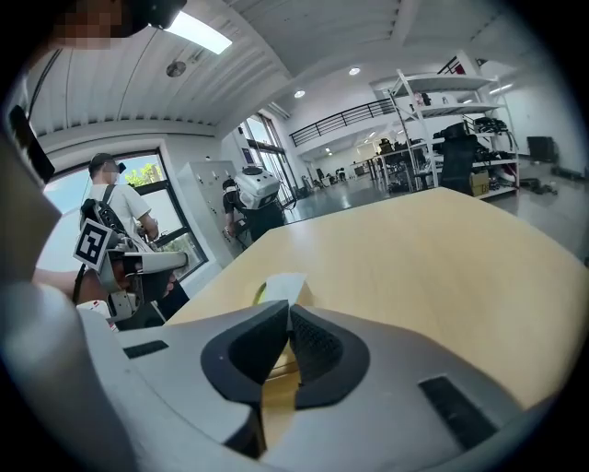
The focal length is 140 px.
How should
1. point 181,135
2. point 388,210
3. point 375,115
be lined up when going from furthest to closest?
point 375,115 → point 181,135 → point 388,210

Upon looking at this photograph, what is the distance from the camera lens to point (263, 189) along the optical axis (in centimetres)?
109.8

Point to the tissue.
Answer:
(281, 287)

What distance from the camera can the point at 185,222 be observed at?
6.391 feet

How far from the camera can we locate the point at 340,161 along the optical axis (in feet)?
13.722

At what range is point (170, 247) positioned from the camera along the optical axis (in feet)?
5.753

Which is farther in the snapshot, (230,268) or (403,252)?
(230,268)

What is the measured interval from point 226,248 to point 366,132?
16.734 ft

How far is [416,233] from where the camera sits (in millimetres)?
287

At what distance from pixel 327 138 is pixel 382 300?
16.490 feet

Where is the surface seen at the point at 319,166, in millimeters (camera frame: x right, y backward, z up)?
(917, -4432, 2343)

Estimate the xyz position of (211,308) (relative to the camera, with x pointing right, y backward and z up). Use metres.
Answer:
(-0.227, -0.329, -0.204)

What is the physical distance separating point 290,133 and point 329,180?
2.176m

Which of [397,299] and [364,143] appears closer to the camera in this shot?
[397,299]

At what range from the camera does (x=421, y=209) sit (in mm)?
373

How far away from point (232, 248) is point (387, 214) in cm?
192.2

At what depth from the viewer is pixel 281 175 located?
429.2 cm

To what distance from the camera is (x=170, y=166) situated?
5.221 feet
